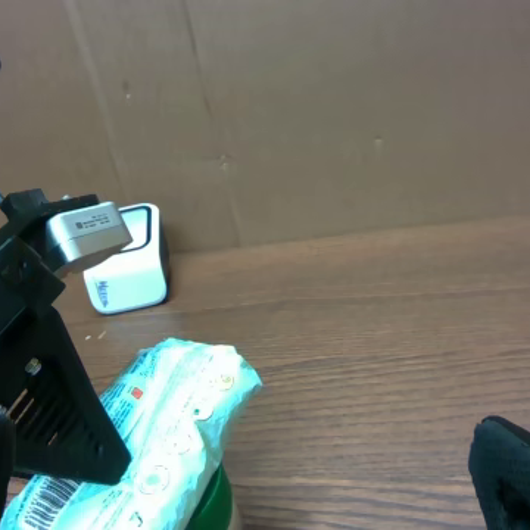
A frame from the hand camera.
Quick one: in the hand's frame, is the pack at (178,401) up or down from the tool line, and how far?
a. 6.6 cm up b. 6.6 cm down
b

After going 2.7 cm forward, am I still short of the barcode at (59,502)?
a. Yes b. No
a

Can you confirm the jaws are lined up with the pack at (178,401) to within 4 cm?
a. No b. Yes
a

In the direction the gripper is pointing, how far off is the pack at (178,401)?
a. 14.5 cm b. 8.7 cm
b

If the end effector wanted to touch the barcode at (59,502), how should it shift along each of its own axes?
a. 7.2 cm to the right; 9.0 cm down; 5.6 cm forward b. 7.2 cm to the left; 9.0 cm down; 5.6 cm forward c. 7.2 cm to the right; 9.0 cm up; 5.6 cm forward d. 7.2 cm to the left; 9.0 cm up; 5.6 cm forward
b

